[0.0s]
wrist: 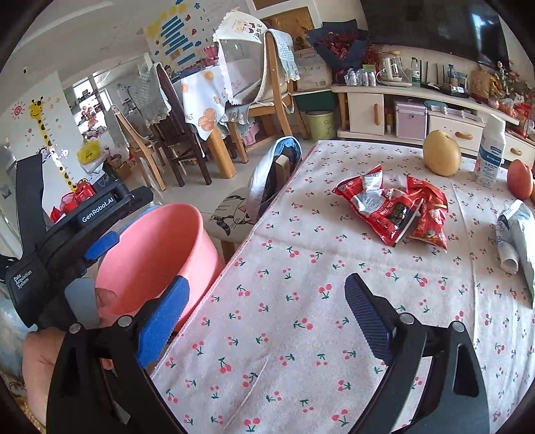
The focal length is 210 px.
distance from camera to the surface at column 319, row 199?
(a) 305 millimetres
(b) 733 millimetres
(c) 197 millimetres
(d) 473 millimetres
(a)

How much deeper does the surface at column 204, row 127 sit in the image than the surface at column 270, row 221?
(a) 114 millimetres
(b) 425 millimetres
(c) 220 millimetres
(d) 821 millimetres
(d)

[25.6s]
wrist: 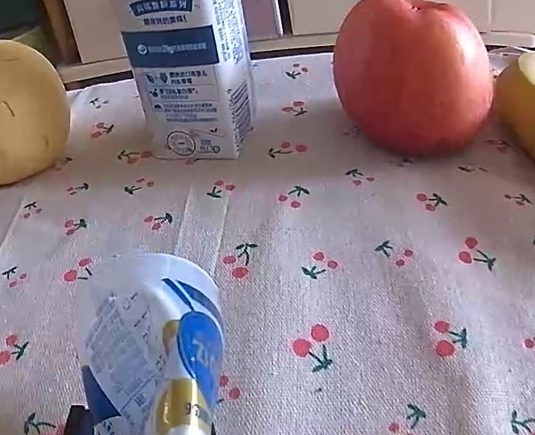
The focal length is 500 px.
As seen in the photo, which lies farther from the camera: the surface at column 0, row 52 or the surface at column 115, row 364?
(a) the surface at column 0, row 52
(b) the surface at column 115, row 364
(a)

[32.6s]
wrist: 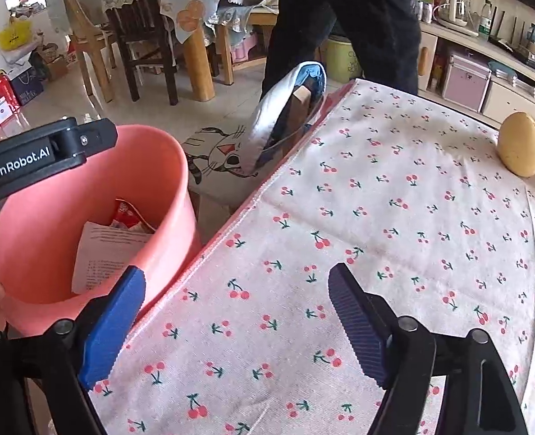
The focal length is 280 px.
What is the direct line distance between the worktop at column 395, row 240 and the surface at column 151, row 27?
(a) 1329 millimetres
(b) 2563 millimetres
(a)

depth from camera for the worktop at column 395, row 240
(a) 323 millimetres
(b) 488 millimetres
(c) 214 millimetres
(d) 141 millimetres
(c)

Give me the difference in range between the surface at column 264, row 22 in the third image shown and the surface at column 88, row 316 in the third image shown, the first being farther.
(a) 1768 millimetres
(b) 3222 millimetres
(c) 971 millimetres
(c)

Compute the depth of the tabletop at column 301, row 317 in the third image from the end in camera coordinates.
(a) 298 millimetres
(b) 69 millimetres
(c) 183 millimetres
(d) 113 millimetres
(c)

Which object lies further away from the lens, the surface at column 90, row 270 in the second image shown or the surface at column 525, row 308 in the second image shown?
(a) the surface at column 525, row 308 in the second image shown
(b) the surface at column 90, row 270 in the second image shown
(b)

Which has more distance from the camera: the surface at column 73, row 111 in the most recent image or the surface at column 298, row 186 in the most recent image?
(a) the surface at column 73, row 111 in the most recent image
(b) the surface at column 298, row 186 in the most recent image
(a)

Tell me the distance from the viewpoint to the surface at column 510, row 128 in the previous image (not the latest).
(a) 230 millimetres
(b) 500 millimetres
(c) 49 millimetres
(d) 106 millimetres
(a)

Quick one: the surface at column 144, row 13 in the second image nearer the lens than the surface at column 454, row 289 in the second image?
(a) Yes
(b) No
(b)

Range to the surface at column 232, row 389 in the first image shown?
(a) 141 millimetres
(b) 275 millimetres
(a)

